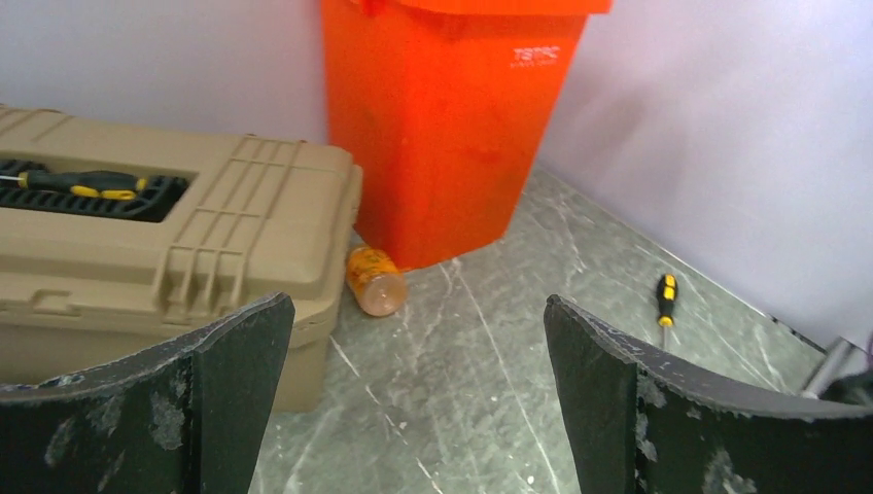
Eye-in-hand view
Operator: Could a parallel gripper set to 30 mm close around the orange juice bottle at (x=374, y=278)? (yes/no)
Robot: no
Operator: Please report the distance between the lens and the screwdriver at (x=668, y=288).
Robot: 678 mm
